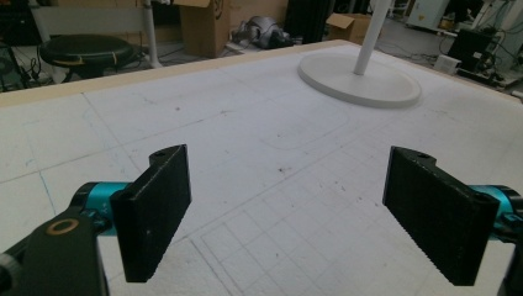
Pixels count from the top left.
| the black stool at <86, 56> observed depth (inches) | 37.8 |
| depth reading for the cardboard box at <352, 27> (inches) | 105.3 |
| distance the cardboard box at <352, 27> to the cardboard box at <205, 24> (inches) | 57.5 |
